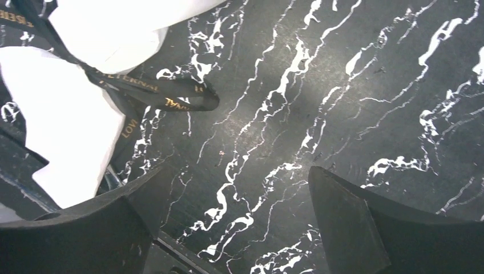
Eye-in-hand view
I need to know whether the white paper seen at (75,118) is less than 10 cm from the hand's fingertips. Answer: no
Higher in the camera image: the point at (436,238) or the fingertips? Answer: the fingertips
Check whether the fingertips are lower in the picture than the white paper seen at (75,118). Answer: yes
